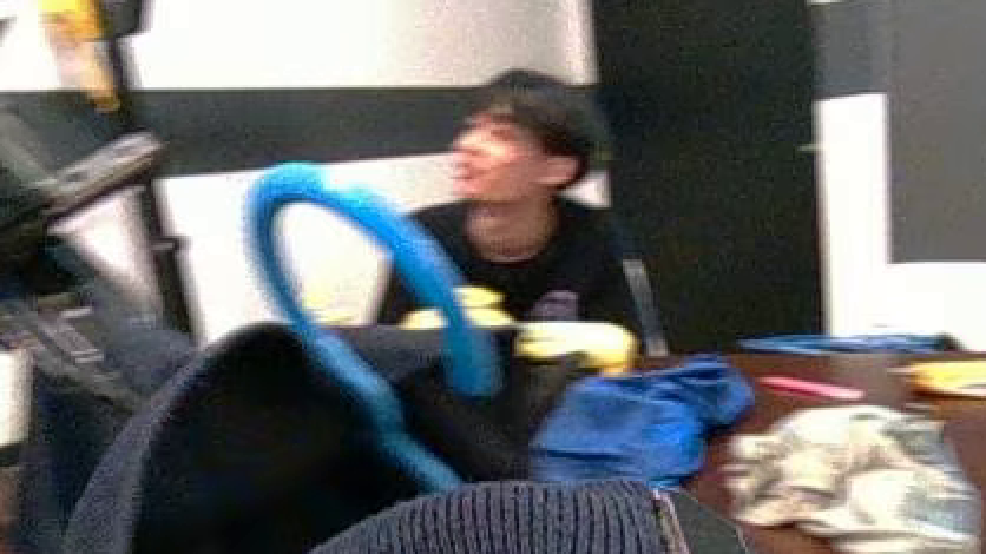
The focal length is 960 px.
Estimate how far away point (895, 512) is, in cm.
66.3
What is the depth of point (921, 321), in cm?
139.8
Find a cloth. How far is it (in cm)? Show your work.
Position in the image: (866, 477)
Endpoints: (726, 474), (978, 495)
Span in pixels = √((978 − 726)² + (495 − 474)²) = 253 px
Physical span ≈ 19.3 cm
Distance from the camera = focal length × physical span / span in pixels = 960 × 19.3 / 253 = 73.2 cm
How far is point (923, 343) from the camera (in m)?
1.370
